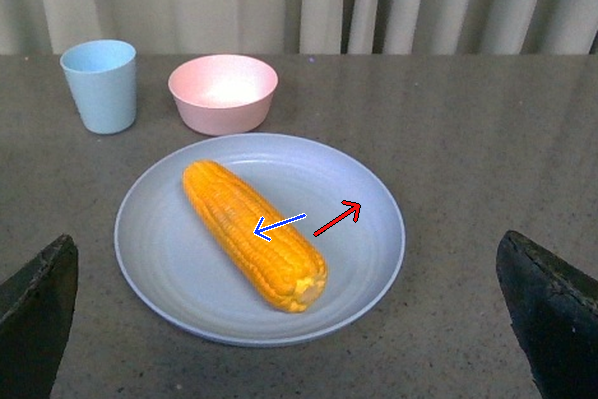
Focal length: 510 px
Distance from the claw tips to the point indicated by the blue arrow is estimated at 26.9 cm.
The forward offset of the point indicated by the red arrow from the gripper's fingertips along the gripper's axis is 27.4 cm.
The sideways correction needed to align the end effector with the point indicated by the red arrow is 9.0 cm right.
